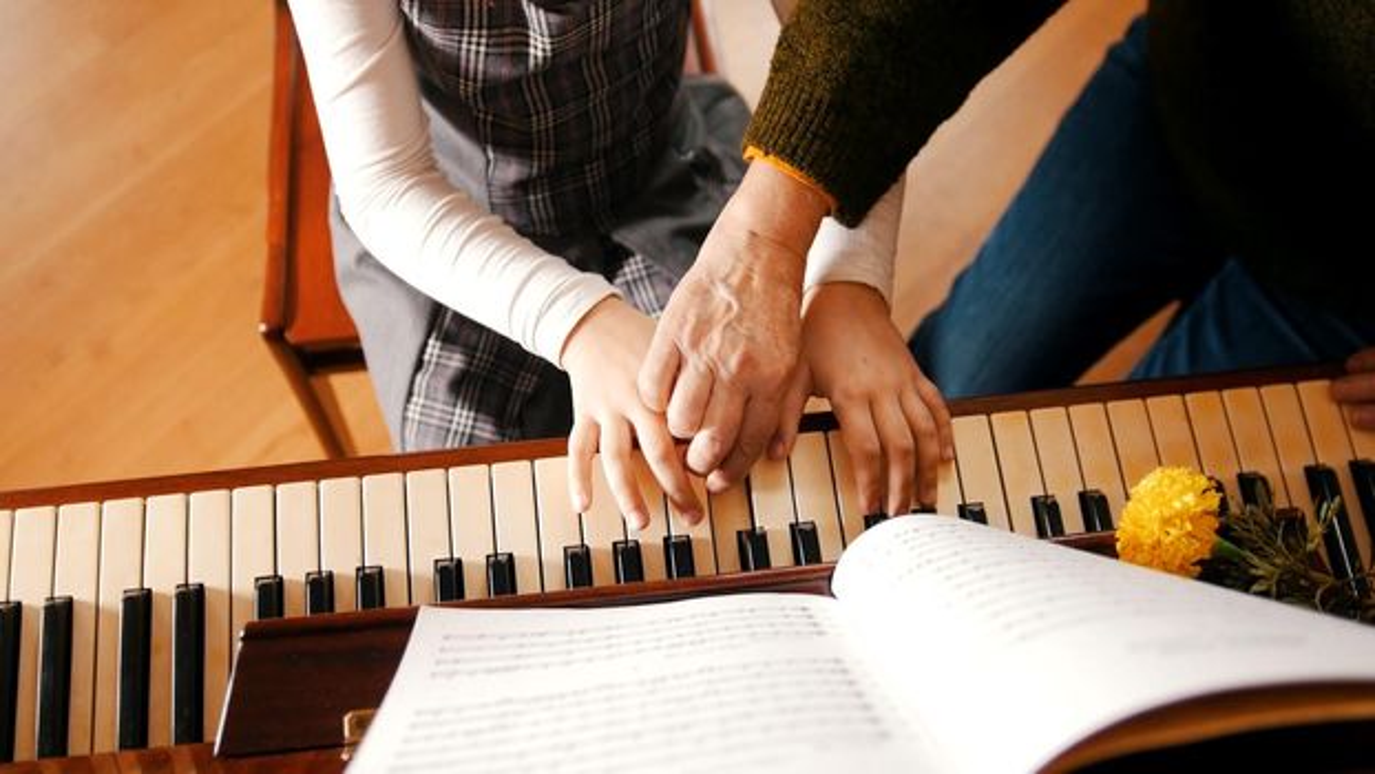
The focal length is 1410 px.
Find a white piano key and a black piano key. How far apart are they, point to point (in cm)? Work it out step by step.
White piano key: pixel (32, 598), depth ≈ 79.2 cm
Black piano key: pixel (133, 666), depth ≈ 78.4 cm
Difference across the image ≈ 7.1 cm
Depth difference = 79.2 - 78.4 = 0.8 cm
Straight-line distance = sqrt(difference across the image^2 + depth difference^2) = sqrt(7.1^2 + 0.8^2) = 7.1 cm
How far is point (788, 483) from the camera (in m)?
0.832
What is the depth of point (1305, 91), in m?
0.948
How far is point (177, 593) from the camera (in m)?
0.794
